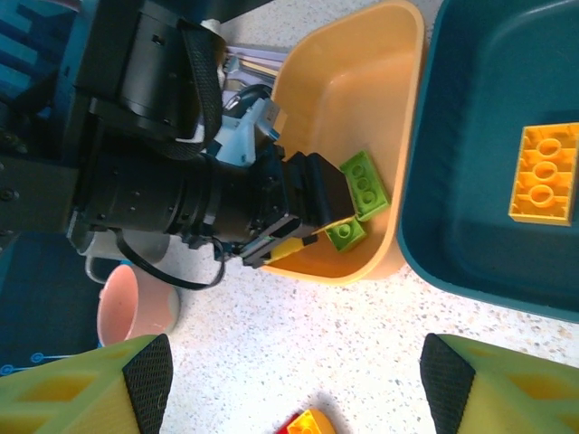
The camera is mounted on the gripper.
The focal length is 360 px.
[request] I want to know how far point 268,279 is from the camera. Measure in m.
[reply] 0.41
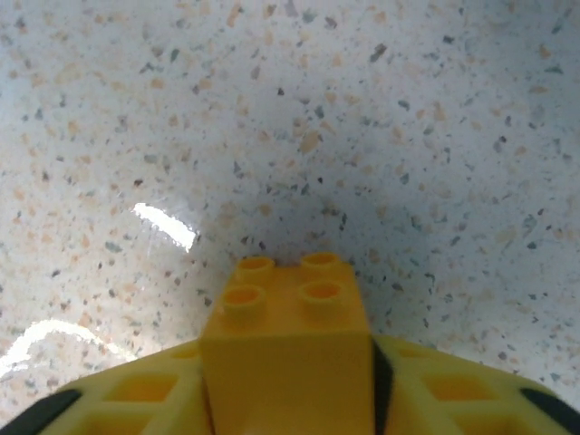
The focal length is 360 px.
[request] I want to know how far point 112,267 is from the camera. Measure in m.
[reply] 0.10
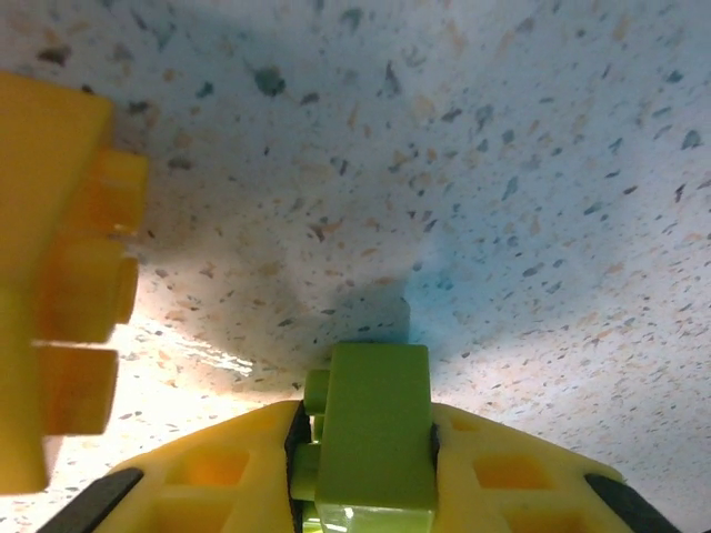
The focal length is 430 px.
[request] I want to know how far point 696,356 is from the camera. Measure in m.
[reply] 0.13
